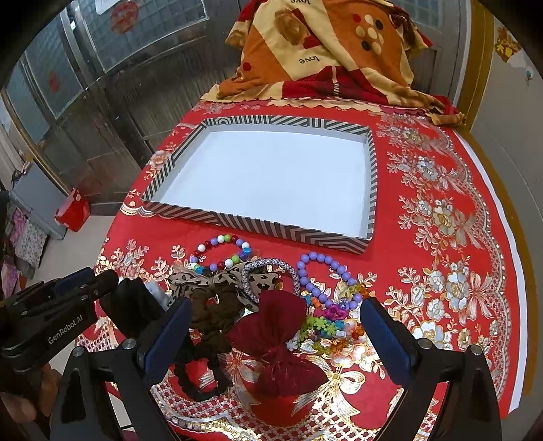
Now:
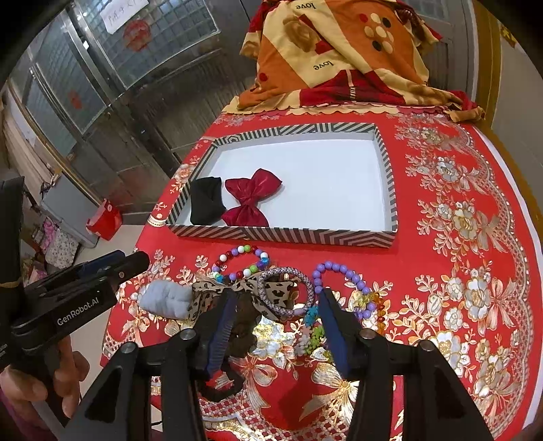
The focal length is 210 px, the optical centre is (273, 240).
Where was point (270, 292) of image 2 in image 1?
[255, 285]
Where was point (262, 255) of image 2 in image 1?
[244, 245]
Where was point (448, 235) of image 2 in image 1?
[428, 230]
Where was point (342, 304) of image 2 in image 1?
[328, 295]
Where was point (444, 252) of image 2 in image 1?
[425, 246]
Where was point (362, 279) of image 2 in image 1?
[347, 270]
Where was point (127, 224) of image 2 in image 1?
[95, 215]
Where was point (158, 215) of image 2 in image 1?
[131, 203]
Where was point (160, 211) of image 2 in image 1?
[133, 198]
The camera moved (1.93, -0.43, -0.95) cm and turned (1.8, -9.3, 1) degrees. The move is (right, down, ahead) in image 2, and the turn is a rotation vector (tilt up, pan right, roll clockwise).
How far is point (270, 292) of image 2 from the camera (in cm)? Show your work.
Match in image 1: (255, 285)
Lens distortion: small
Corrected for the turn = (255, 285) rotated by (-1.8, 9.3, -1) degrees = (290, 292)
Parallax in x = 290 - 270 = 20 px
Pixels from centre = 290 - 273 = 17 px
Depth = (focal length · move right - pixels from centre · move ahead) / parallax = (210 · 1.93 - 17 · (-0.95)) / 20 = (405.3 - (-16.15)) / 20 = 421.45 / 20 = 21.1 cm
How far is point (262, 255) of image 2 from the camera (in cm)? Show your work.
Match in image 1: (244, 245)
Lens distortion: small
Corrected for the turn = (244, 245) rotated by (-1.8, 9.3, -1) degrees = (278, 252)
Parallax in x = 278 - 262 = 16 px
Pixels from centre = 278 - 273 = 5 px
Depth = (focal length · move right - pixels from centre · move ahead) / parallax = (210 · 1.93 - 5 · (-0.95)) / 16 = (405.3 - (-4.75)) / 16 = 410.05 / 16 = 25.6 cm
